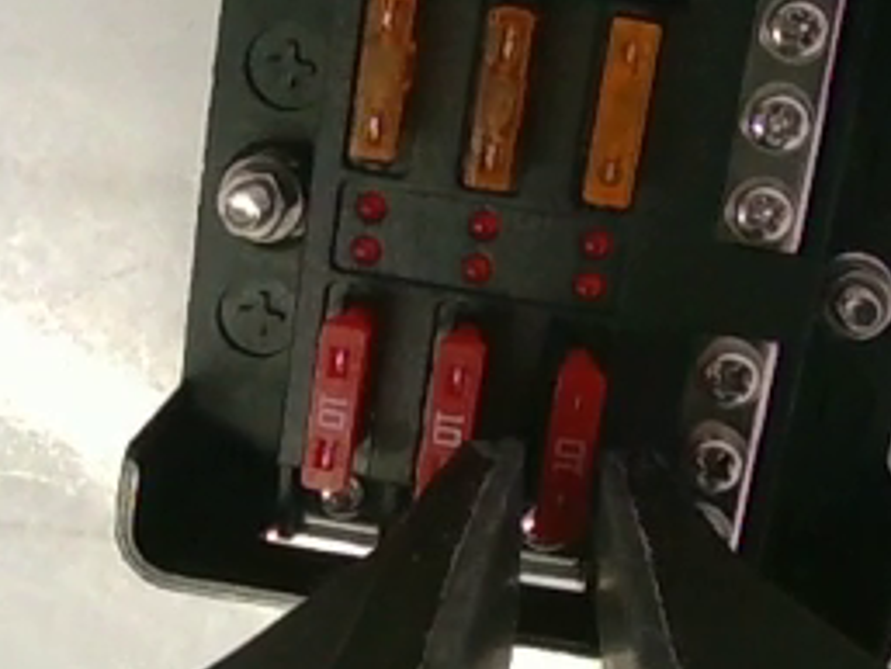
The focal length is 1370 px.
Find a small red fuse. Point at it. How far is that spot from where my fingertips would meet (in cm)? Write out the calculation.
Where the fingertips would meet: pixel (529, 476), depth ~ 14.9 cm
Small red fuse: pixel (344, 344), depth ~ 14.2 cm
Ahead = object depth - fingertip depth = 14.2 - 14.9 = -0.7 cm
Right of the fingertips ~ -1.9 cm
Down from the fingertips ~ -1.4 cm
Straight-line distance = sqrt(ahead**2 + right**2 + down**2) = sqrt((-0.7)**2 + (-1.9)**2 + (-1.4)**2) = 2.5 cm
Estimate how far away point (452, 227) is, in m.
0.143
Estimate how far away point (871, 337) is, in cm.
14.9
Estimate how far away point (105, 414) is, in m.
0.180
